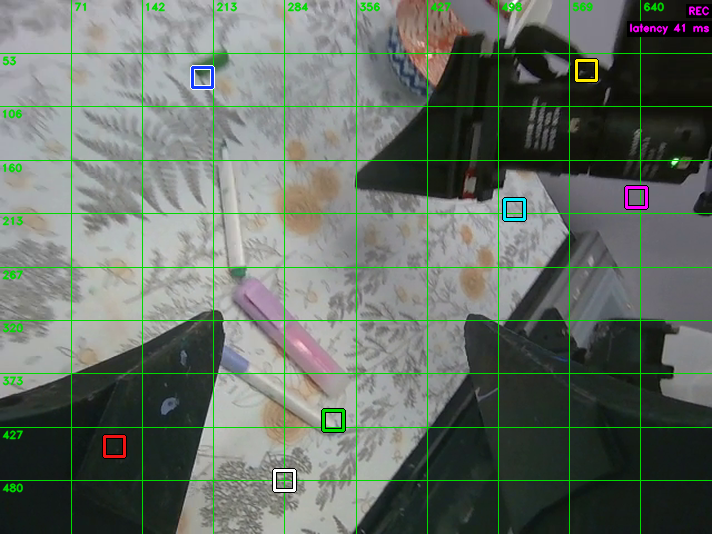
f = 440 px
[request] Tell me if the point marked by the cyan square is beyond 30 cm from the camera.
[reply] yep
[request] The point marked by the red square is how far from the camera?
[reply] around 8.2 cm
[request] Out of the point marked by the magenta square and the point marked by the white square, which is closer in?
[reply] the point marked by the white square
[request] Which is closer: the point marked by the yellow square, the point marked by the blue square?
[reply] the point marked by the yellow square
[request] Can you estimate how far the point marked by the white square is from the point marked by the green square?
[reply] around 5.6 cm
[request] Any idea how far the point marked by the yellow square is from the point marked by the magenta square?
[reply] around 43.6 cm
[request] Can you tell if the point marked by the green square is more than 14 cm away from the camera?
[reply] yep
